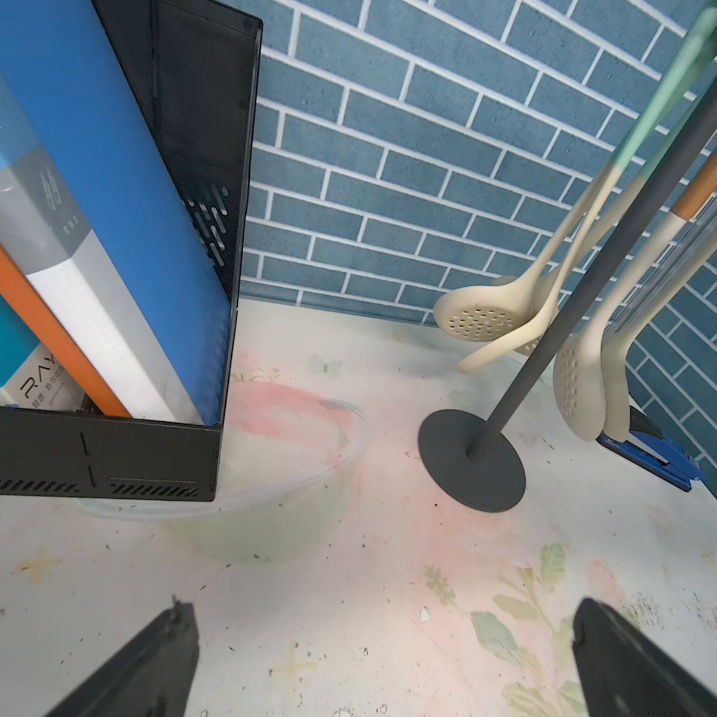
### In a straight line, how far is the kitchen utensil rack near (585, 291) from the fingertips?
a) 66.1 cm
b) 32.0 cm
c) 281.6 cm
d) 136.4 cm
b)

